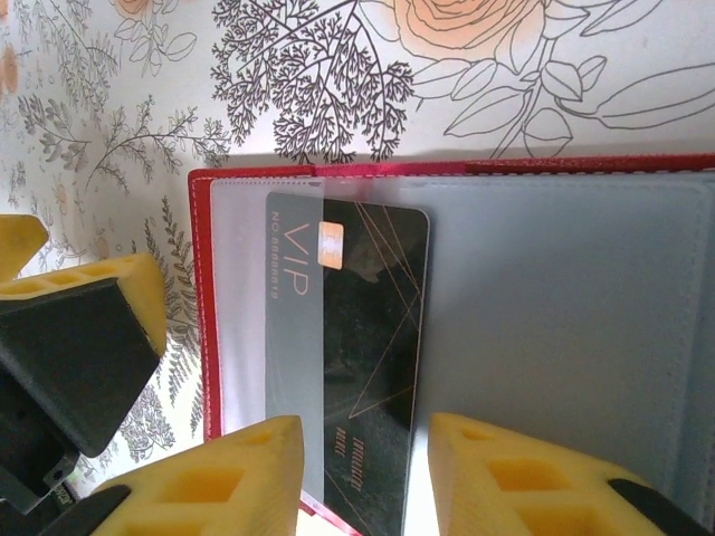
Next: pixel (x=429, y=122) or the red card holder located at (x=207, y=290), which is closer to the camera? pixel (x=429, y=122)
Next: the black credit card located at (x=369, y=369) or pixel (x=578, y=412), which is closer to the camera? pixel (x=578, y=412)
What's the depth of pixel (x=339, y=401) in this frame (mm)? 118
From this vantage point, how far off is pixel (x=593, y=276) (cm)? 7.5
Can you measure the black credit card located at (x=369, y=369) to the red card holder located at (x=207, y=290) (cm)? 7.4
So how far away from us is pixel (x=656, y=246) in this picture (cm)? 6.9
